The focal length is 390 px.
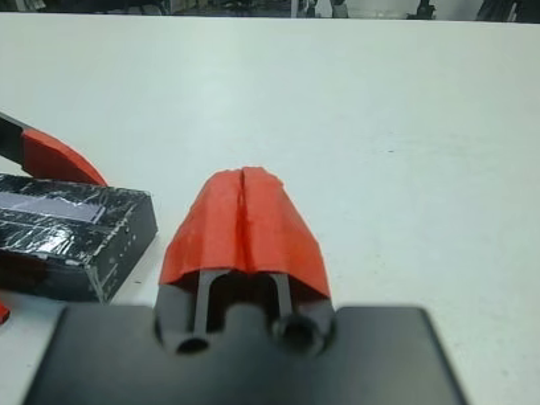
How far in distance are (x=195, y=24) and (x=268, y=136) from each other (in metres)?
0.378

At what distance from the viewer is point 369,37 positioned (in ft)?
1.642

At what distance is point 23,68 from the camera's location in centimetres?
44.4

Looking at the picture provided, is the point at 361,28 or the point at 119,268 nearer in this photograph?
the point at 119,268

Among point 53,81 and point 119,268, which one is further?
point 53,81

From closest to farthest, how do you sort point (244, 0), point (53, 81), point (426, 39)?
point (53, 81) < point (426, 39) < point (244, 0)

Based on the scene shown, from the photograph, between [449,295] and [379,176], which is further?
[379,176]

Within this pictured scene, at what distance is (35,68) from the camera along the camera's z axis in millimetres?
438

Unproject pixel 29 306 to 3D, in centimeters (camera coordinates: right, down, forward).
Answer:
(-10.2, 4.4, 15.9)

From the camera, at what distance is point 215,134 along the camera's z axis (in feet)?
0.968

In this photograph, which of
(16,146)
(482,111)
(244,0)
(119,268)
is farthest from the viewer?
(244,0)

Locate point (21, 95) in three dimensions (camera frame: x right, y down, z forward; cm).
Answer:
(-24.1, -10.4, 36.9)

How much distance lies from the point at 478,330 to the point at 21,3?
350.9 cm

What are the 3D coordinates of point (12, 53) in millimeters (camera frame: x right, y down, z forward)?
(-334, -194, 493)

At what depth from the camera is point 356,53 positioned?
1.479ft

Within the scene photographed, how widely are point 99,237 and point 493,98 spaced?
0.332m

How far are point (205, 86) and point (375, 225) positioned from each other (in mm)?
243

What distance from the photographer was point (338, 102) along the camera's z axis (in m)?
0.342

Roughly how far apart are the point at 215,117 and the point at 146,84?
0.113 meters

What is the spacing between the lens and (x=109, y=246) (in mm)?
155

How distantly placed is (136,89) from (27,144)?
202 millimetres

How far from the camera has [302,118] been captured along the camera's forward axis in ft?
1.040

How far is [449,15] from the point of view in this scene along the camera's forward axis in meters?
2.347
